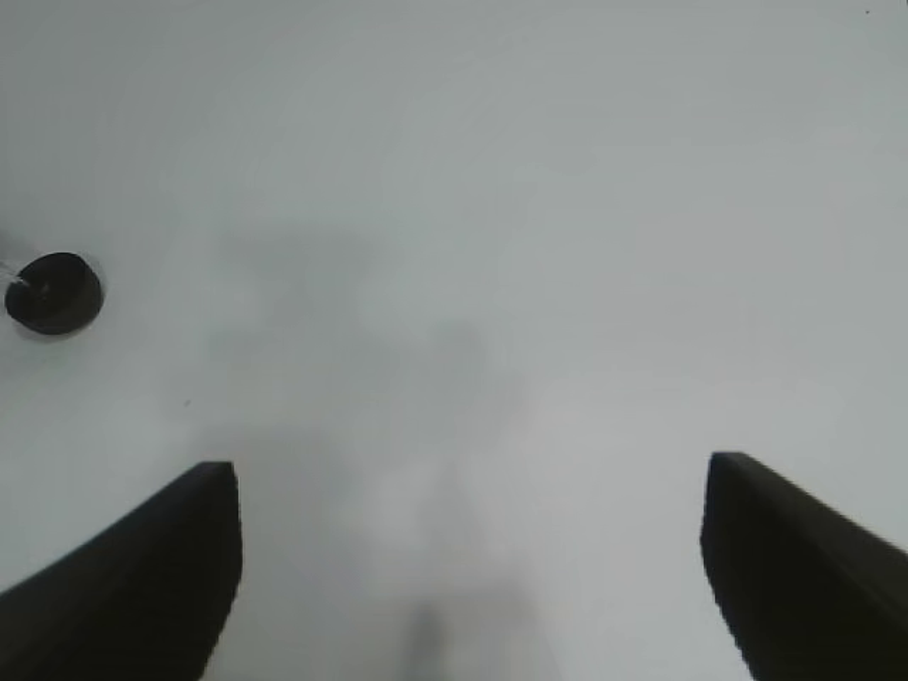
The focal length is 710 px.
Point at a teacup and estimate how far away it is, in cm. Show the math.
Position in the image: (54, 294)
Edges: (25, 267), (86, 327)
Apparent span = sqrt((86 - 25)^2 + (327 - 267)^2) = 86 px
Real span ≈ 4.6 cm
Depth = focal length * real span / apparent span = 710 * 4.6 / 86 = 38.0 cm
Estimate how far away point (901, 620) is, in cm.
7.1
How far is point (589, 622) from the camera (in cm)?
31.2
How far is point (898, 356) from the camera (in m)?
0.367
